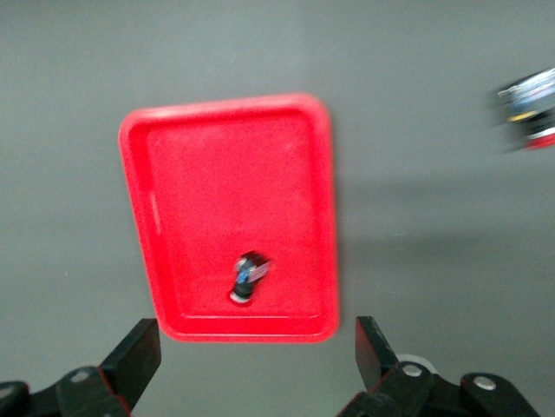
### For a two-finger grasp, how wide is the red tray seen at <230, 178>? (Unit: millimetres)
About 268 millimetres across.

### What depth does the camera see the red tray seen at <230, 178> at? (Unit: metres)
Roughly 0.449 metres from the viewpoint.

